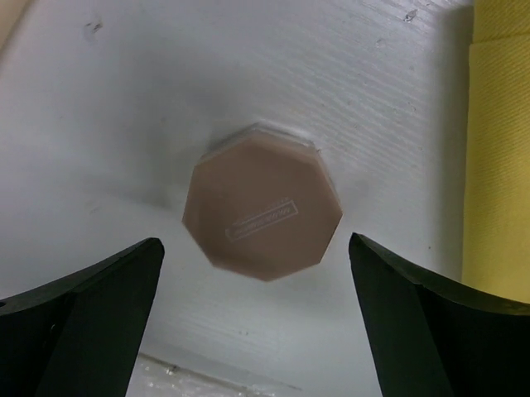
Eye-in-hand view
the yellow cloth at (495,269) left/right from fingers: Right 10.9cm
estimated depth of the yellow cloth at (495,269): 14.6cm
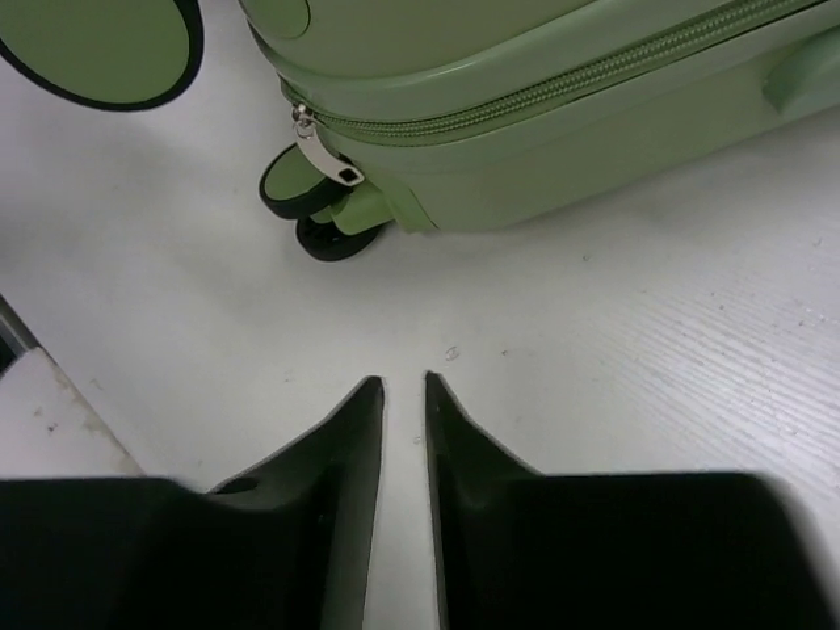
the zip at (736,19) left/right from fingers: Right 10.4cm
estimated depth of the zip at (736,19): 16.1cm
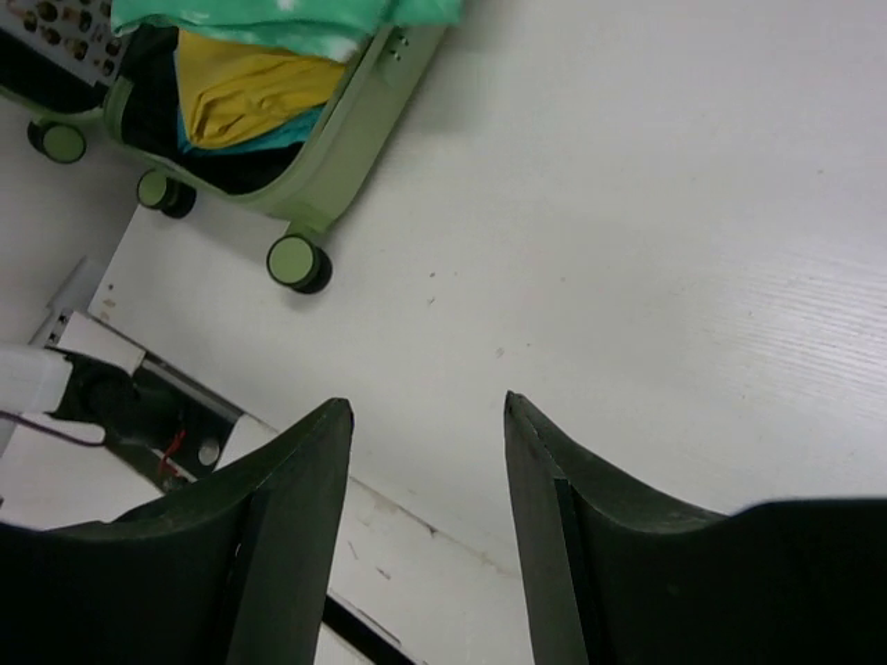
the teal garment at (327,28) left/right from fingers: Left 9.4cm
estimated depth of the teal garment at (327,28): 46.5cm
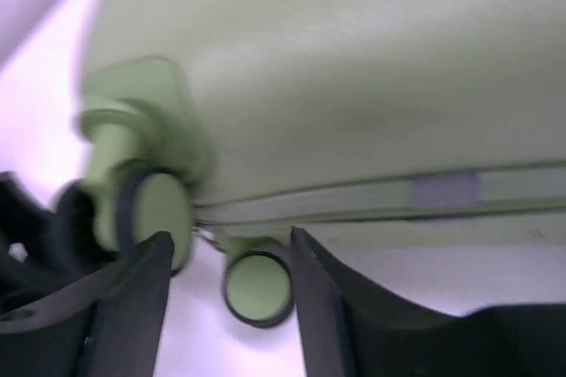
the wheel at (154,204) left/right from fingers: Left 3.7cm
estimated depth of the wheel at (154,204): 18.8cm
